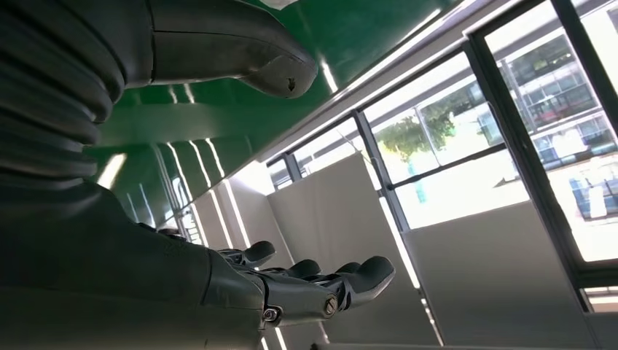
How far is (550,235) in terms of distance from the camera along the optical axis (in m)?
2.323

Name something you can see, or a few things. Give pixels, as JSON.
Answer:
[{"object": "belt", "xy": [350, 30]}]
